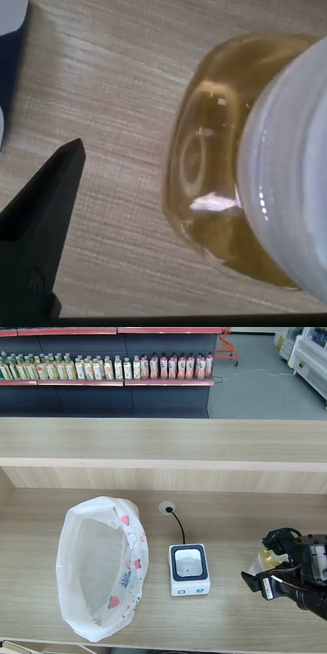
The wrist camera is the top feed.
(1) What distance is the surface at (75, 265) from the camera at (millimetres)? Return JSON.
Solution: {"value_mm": 206}
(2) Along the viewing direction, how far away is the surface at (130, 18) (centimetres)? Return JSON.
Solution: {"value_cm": 20.7}
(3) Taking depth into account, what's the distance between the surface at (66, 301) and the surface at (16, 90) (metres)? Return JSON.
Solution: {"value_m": 0.148}
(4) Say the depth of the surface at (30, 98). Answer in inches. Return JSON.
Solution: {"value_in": 8.1}
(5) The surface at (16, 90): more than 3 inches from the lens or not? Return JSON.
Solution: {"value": true}
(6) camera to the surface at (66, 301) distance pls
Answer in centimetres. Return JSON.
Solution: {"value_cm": 20.6}
